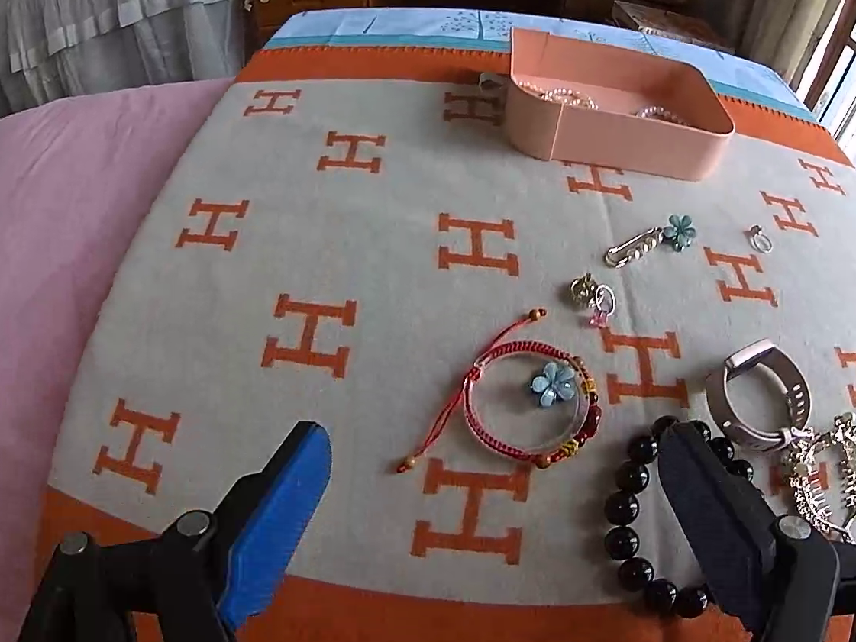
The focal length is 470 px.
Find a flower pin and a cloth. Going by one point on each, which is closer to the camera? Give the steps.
Flower pin: at (553, 384), depth: about 21.2 cm
Cloth: at (349, 225), depth: about 27.3 cm
Compare the depths: 21.2 < 27.3
Closer: flower pin
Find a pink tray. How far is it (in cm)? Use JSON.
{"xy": [625, 80], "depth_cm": 38.9}
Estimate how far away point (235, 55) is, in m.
1.121
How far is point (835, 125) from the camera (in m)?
0.802
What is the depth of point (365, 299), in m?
0.243
